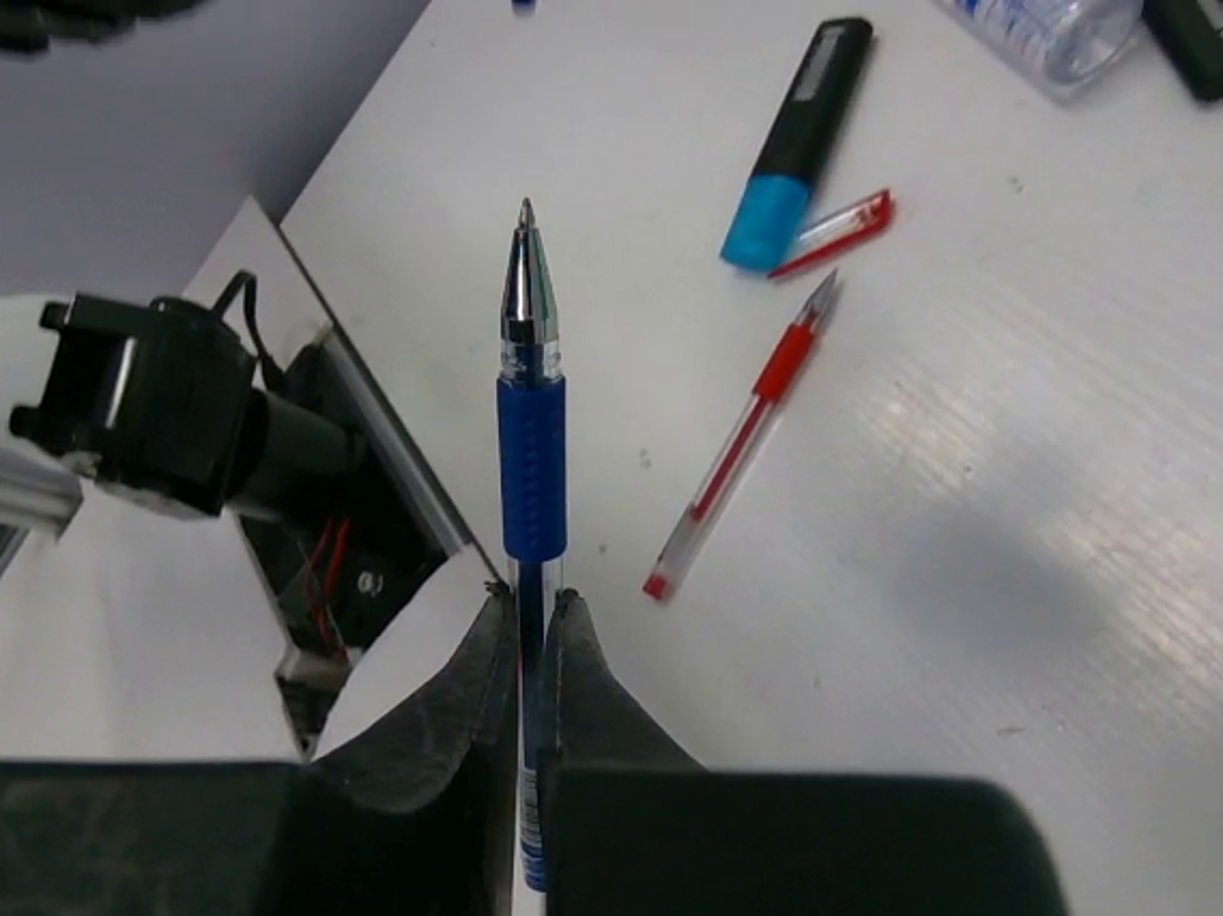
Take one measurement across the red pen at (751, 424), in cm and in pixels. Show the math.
Physical size ≈ 13.6 cm
Edges: (656, 596), (836, 273)
Apparent size = √((836 - 656)² + (596 - 273)²) = 370 px
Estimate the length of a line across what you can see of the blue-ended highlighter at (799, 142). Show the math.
Physical size ≈ 2.4 cm
Edges: (771, 130), (828, 154)
Apparent size = √((828 - 771)² + (154 - 130)²) = 62 px
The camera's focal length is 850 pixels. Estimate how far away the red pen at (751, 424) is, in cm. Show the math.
Distance from the camera = focal length × physical size / apparent size = 850 × 13.6 / 370 = 31.2 cm
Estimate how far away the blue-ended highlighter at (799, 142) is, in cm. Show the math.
Distance from the camera = focal length × physical size / apparent size = 850 × 2.4 / 62 = 32.9 cm
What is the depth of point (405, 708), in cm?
9.5
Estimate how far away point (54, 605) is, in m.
0.660
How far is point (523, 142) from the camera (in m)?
0.449
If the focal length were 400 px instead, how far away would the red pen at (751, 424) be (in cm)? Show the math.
Distance from the camera = focal length × physical size / apparent size = 400 × 13.6 / 370 = 14.7 cm
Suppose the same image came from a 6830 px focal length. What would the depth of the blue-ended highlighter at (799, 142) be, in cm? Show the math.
Distance from the camera = focal length × physical size / apparent size = 6830 × 2.4 / 62 = 264.4 cm
